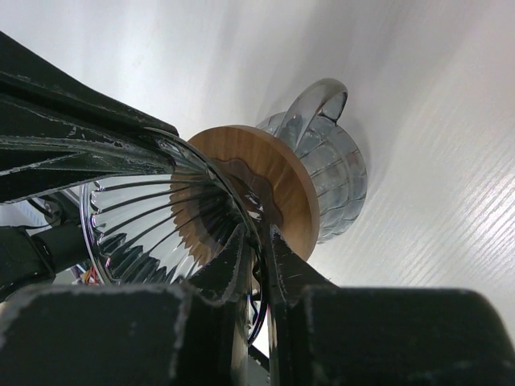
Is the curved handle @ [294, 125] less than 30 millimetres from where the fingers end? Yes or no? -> no
